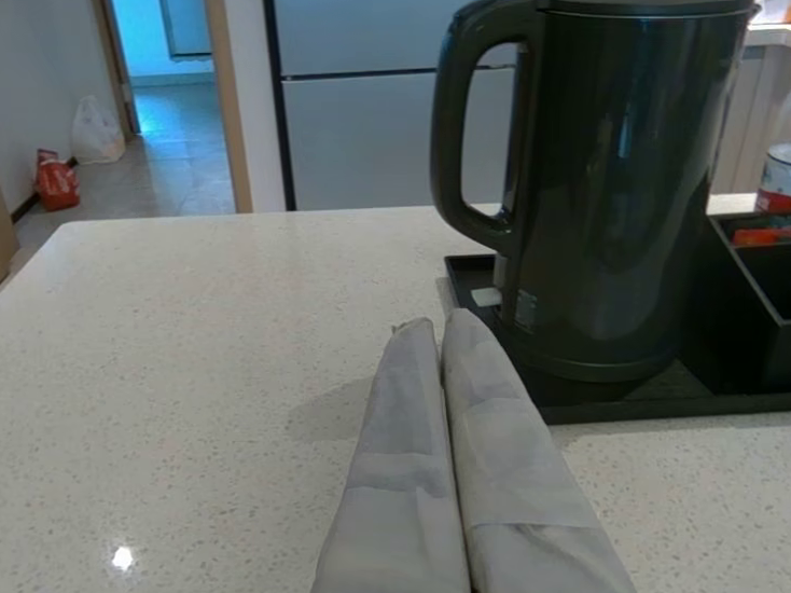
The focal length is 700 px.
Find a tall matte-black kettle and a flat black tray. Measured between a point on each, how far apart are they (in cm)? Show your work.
Tall matte-black kettle: pixel (609, 179), depth ≈ 43.3 cm
Flat black tray: pixel (761, 400), depth ≈ 47.0 cm
Difference across the image ≈ 17.9 cm
Depth difference = 47.0 - 43.3 = 3.7 cm
Straight-line distance = √(difference across the image² + depth difference²) = √(17.9² + 3.7²) = 18.3 cm
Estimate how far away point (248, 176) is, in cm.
207.2
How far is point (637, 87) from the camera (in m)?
0.400
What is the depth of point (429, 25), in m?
1.768
